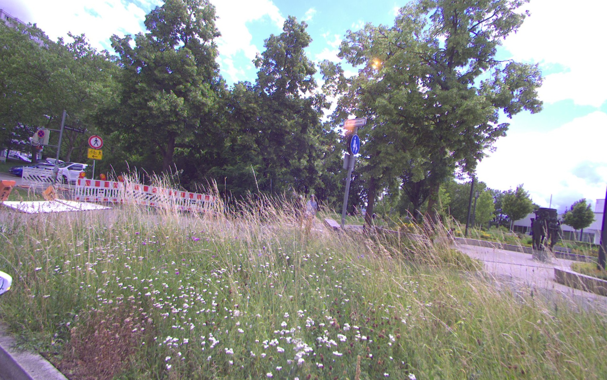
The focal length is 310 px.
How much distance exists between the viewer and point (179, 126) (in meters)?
15.4

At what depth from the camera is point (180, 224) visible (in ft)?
14.8

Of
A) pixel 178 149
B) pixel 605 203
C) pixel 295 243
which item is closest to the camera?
pixel 295 243

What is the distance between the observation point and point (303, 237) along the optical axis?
545 cm

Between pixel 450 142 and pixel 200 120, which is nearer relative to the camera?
pixel 450 142

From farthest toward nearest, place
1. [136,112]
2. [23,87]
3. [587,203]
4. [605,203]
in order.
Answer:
1. [587,203]
2. [23,87]
3. [136,112]
4. [605,203]

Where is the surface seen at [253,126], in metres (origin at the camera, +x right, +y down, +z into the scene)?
(-2.93, -3.95, 17.86)

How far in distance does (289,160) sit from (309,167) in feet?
5.10

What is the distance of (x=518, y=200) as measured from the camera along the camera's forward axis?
3154 cm

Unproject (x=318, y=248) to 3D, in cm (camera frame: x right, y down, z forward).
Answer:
(23, 80, 520)

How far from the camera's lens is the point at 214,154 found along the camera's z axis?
799 inches

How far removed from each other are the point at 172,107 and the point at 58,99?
863 inches

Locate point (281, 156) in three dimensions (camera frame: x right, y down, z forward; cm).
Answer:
(-141, -246, 1911)

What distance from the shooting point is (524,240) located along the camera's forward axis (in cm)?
2989

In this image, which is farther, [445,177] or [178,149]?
[178,149]

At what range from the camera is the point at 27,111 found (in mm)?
26608

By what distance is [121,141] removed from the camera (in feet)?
67.9

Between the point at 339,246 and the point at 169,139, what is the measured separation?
16.0 metres

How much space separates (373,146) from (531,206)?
27943 mm

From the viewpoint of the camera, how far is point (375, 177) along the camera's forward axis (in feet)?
47.4

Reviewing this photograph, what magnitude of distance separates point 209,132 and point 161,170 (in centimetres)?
415

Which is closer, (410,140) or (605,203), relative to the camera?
(605,203)

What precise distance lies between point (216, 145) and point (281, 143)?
3.76 m
